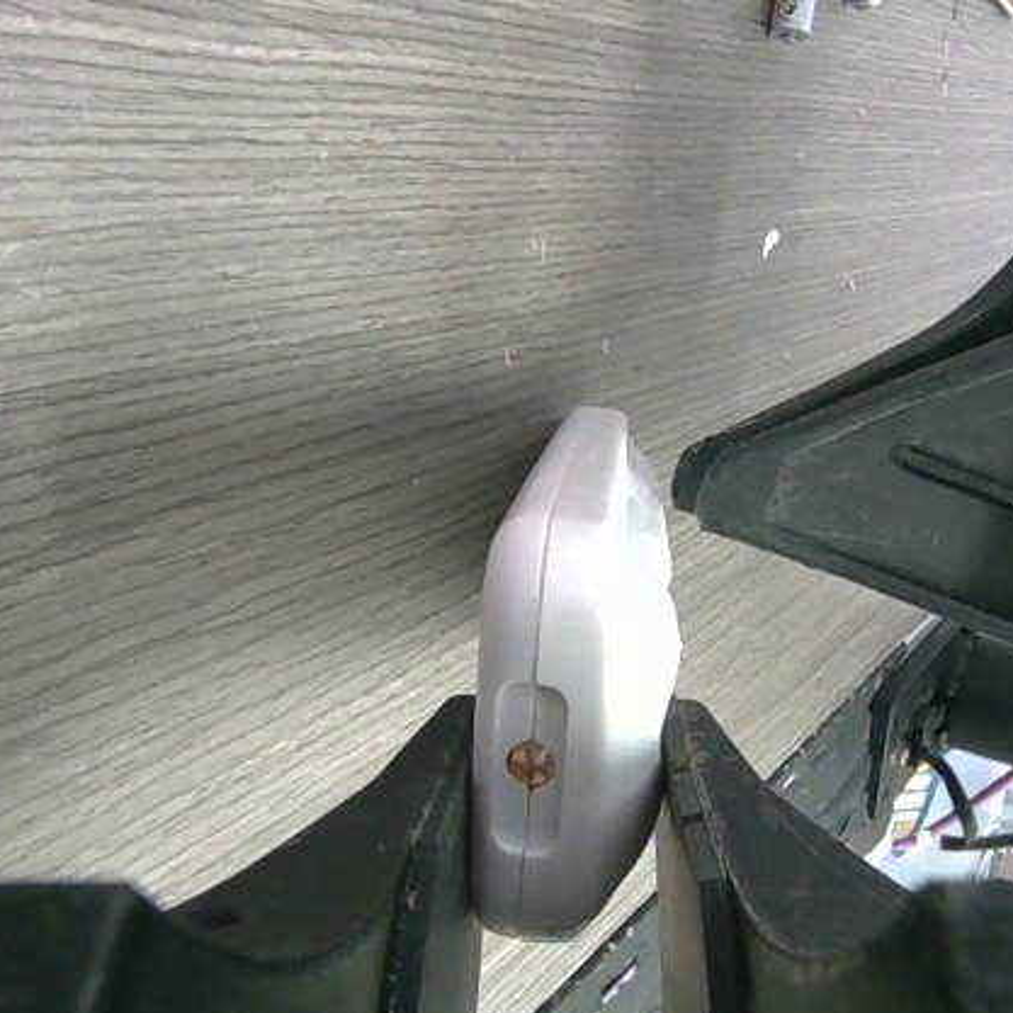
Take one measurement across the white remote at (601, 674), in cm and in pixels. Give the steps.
Actual size ≈ 2.1 cm
Opposite edges: (480, 668), (674, 678)
Apparent size = √((674 - 480)² + (678 - 668)²) = 194 px
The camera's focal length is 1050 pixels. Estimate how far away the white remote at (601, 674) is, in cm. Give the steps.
Depth = focal length × actual size / apparent size = 1050 × 2.1 / 194 = 11.4 cm
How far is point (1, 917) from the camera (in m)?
0.034
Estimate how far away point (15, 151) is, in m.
0.121
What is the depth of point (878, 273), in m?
0.362
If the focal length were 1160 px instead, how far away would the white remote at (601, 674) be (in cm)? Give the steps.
Depth = focal length × actual size / apparent size = 1160 × 2.1 / 194 = 12.6 cm
